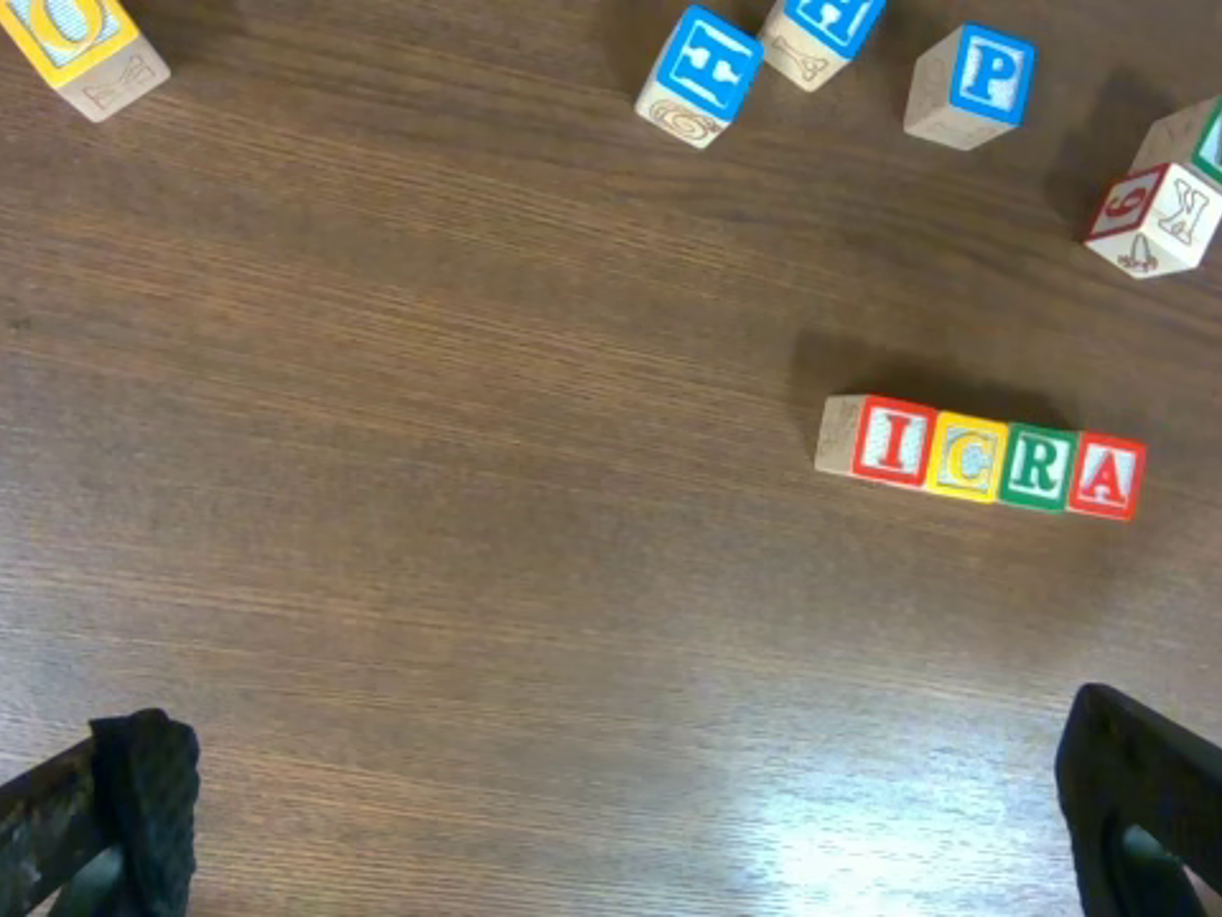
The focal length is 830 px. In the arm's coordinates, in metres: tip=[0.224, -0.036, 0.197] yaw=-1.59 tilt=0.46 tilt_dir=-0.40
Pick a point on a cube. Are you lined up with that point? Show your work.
Cube: at (77, 36)
Going straight down, the gripper lands at: (491, 533)
Offset right in the image ≈ -0.125 m
Offset up in the image ≈ 0.152 m
Image right, in the arm's axes = (cos(yaw), sin(yaw)) = (cos(-1.59), sin(-1.59)) = (-0.019, -1.000)
Image up, in the arm's axes = (-sin(yaw), cos(yaw)) = (1.000, -0.019)
Move = offset right * image right + offset up * image up = -0.125 * (-0.019, -1.000) + 0.152 * (1.000, -0.019) = (0.154, 0.122) m
Target = tip + move = (0.224, -0.036) + (0.154, 0.122) = (0.378, 0.086) m
Distance to move = sqrt(0.154^2 + 0.122^2) = 0.196 m
Lined up (within 0.02 m)? 0.196 >= 0.02, so no
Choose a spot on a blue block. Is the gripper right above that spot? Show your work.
Blue block: at (994, 72)
Going straight down, the gripper lands at: (491, 533)
Offset right in the image ≈ 0.177 m
Offset up in the image ≈ 0.169 m
Image right, in the arm's axes = (cos(yaw), sin(yaw)) = (cos(-1.59), sin(-1.59)) = (-0.019, -1.000)
Image up, in the arm's axes = (-sin(yaw), cos(yaw)) = (1.000, -0.019)
Move = offset right * image right + offset up * image up = 0.177 * (-0.019, -1.000) + 0.169 * (1.000, -0.019) = (0.166, -0.180) m
Target = tip + move = (0.224, -0.036) + (0.166, -0.180) = (0.390, -0.216) m
Distance to move = sqrt(0.166^2 + (-0.180)^2) = 0.245 m
Lined up (within 0.02 m)? 0.245 >= 0.02, so no
